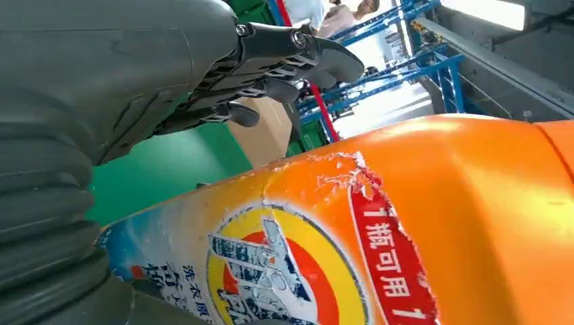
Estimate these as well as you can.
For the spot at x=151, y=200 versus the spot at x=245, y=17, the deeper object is the spot at x=245, y=17.
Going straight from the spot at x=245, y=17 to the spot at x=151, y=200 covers 222cm.
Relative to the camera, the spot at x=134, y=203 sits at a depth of 46cm.
